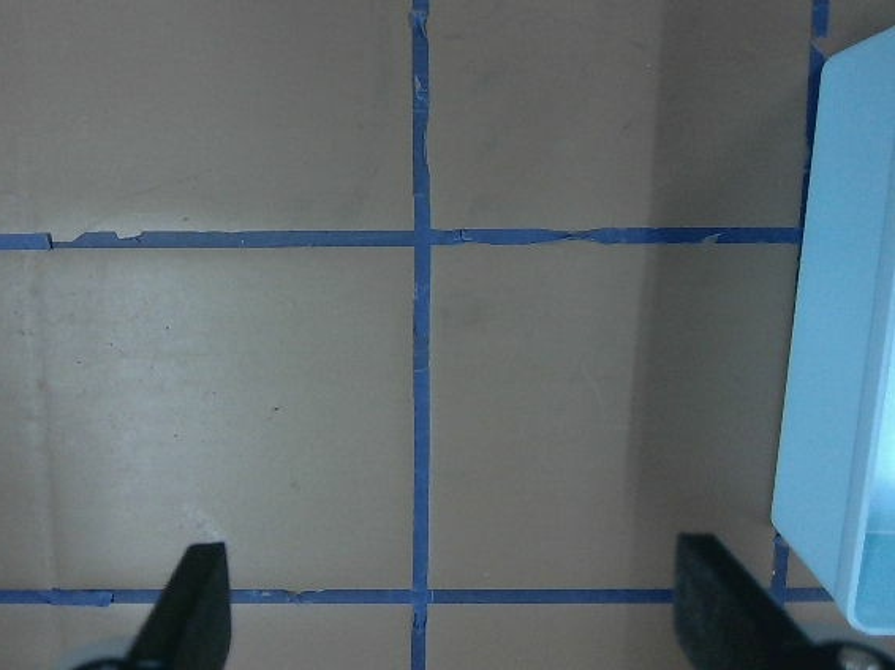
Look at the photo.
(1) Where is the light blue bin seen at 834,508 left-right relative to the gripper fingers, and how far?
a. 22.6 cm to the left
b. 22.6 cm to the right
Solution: b. 22.6 cm to the right
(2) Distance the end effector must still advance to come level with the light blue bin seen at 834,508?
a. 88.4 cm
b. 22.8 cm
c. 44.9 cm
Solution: b. 22.8 cm
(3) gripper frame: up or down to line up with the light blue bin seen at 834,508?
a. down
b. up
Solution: a. down
